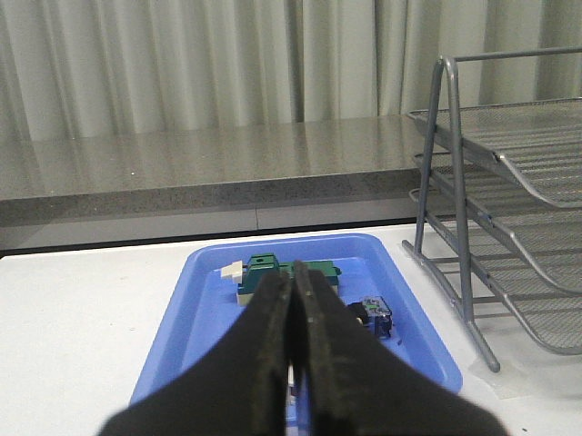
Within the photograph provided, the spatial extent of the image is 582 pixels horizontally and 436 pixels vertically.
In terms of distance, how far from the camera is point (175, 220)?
2.409 ft

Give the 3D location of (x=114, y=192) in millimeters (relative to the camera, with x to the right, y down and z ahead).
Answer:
(-282, -9, 710)

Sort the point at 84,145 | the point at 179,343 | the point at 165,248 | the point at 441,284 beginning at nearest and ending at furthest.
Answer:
the point at 179,343
the point at 441,284
the point at 165,248
the point at 84,145

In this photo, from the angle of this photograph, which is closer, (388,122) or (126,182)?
(126,182)

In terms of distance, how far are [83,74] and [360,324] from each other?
136.8cm

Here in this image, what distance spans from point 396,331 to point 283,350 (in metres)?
0.400

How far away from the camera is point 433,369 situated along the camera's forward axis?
0.376 metres

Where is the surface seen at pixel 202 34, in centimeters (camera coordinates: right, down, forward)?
(-25.0, -45.9, 125.4)

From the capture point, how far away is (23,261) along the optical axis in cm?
71.2

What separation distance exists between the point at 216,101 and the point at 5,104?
614 millimetres

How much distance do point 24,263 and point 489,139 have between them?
71.1 cm

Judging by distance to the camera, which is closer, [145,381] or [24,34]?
[145,381]

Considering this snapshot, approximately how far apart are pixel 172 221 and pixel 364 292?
13.90 inches

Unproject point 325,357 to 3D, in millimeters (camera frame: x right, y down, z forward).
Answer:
(6, 27, 76)

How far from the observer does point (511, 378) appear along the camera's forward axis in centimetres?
38.9

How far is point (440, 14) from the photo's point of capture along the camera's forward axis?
4.033 feet

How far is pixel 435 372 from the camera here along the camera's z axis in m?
0.372

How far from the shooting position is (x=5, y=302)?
585 mm

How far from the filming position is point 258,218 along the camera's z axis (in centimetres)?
74.0

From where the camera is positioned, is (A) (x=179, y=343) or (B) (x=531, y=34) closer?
(A) (x=179, y=343)

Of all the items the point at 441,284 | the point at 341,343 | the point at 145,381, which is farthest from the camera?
the point at 441,284

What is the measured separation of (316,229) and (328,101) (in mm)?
657

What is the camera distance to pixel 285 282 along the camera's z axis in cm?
11.1
